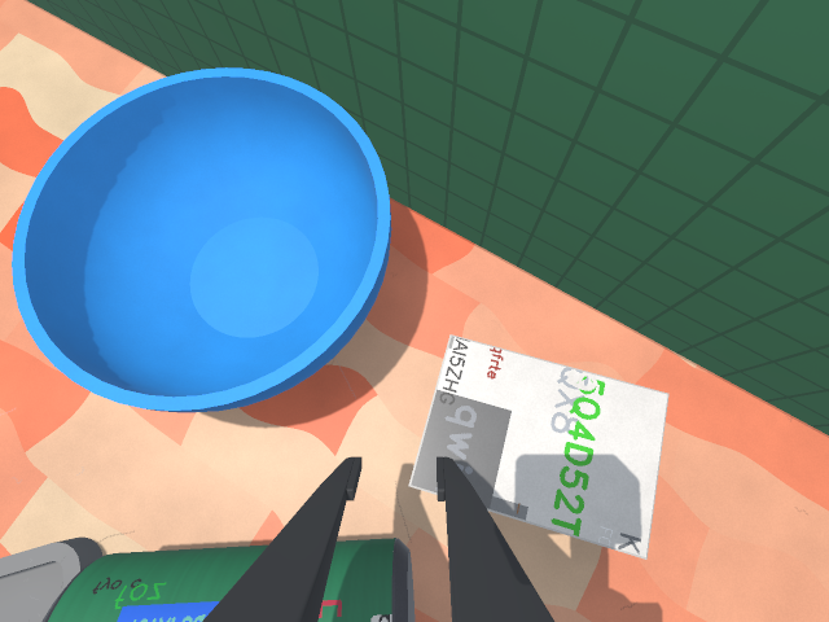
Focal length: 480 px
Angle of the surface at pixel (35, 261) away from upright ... 1°
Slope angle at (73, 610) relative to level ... 38°
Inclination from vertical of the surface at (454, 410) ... 90°
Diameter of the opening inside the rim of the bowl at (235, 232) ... 14 cm
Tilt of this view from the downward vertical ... 17°
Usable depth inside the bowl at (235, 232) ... 6 cm
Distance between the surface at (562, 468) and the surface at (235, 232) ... 20 cm
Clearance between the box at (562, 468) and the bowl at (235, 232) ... 3 cm
